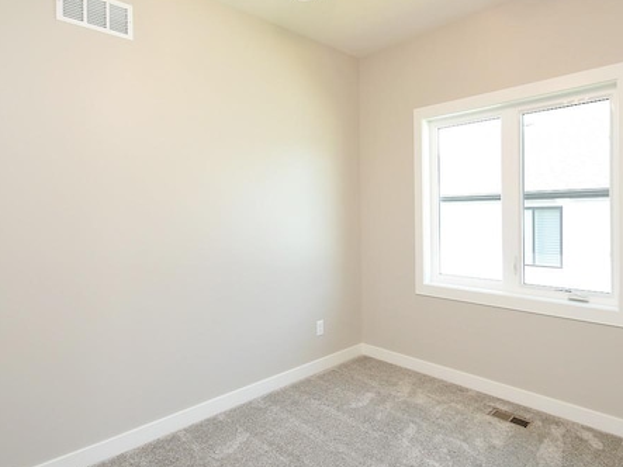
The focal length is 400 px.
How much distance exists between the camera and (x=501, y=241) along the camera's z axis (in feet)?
9.29

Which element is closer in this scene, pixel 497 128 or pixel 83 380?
pixel 83 380

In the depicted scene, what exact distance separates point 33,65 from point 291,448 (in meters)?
2.43

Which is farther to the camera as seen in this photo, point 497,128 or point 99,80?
point 497,128

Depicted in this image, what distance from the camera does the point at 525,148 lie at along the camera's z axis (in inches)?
105

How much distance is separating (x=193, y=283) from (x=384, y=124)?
80.9 inches

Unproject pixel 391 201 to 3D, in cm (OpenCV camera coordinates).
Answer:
(72, -29, 347)

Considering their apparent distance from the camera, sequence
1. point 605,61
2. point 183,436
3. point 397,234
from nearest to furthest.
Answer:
point 605,61
point 183,436
point 397,234

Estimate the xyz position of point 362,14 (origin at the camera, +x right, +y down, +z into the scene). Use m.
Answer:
(0.37, -1.60, 2.78)

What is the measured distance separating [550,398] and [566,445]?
0.39 m

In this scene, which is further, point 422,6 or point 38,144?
point 422,6

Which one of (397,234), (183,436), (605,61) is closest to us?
(605,61)

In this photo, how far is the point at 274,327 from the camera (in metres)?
3.16

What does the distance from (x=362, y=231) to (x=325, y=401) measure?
1.52 metres

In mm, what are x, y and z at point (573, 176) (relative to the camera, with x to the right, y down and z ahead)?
(1727, -376, 2436)

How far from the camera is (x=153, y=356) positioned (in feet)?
8.55

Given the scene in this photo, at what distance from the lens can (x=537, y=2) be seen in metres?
2.39

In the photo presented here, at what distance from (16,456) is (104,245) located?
1.06 metres

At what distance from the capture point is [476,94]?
9.12ft

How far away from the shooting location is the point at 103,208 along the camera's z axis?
2.37 meters

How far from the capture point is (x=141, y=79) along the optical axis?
8.03ft

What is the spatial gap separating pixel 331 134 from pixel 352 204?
26.5 inches

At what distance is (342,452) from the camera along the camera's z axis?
7.54 ft
